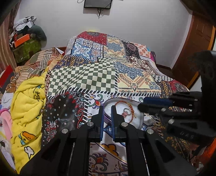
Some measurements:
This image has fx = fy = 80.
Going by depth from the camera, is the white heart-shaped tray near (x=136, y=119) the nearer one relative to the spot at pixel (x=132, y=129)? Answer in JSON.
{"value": false}
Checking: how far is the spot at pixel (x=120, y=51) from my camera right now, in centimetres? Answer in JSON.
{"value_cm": 58.1}
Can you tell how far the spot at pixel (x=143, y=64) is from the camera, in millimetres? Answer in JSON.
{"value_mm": 571}
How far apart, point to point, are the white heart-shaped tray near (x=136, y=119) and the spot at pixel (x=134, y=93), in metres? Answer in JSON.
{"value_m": 0.094}
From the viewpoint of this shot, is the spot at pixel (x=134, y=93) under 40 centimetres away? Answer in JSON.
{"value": true}
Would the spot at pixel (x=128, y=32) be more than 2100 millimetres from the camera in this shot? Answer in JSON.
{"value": false}
